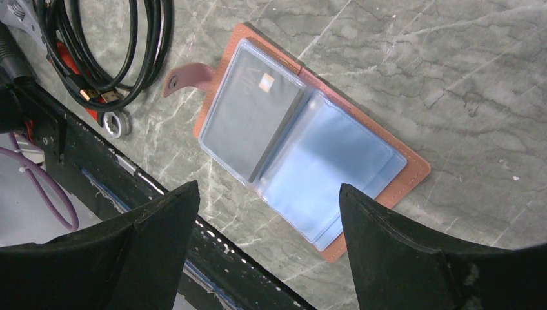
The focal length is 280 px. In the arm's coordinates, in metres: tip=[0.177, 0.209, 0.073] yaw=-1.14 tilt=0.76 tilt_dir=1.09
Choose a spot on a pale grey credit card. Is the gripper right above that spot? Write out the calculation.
Pale grey credit card: at (258, 98)
Spot straight below the gripper: (309, 161)
Gap right in the image ≈ -0.037 m
Gap up in the image ≈ 0.041 m
Image right, in the arm's axes = (cos(yaw), sin(yaw)) = (cos(-1.14), sin(-1.14)) = (0.418, -0.909)
Image up, in the arm's axes = (-sin(yaw), cos(yaw)) = (0.909, 0.418)
Move = gap right × image right + gap up × image up = -0.037 × (0.418, -0.909) + 0.041 × (0.909, 0.418) = (0.022, 0.051) m
Target = tip + move = (0.177, 0.209) + (0.022, 0.051) = (0.199, 0.260) m
Length of the move = √(0.022² + 0.051²) = 0.056 m
Lined up (within 0.02 m)? 0.056 ≥ 0.02, so no
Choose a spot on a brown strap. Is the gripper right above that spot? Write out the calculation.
Brown strap: at (192, 74)
Spot straight below the gripper: (309, 161)
Gap right in the image ≈ -0.096 m
Gap up in the image ≈ 0.057 m
Image right, in the arm's axes = (cos(yaw), sin(yaw)) = (cos(-1.14), sin(-1.14)) = (0.418, -0.909)
Image up, in the arm's axes = (-sin(yaw), cos(yaw)) = (0.909, 0.418)
Move = gap right × image right + gap up × image up = -0.096 × (0.418, -0.909) + 0.057 × (0.909, 0.418) = (0.012, 0.111) m
Target = tip + move = (0.177, 0.209) + (0.012, 0.111) = (0.189, 0.320) m
Length of the move = √(0.012² + 0.111²) = 0.112 m
Lined up (within 0.02 m)? 0.112 ≥ 0.02, so no
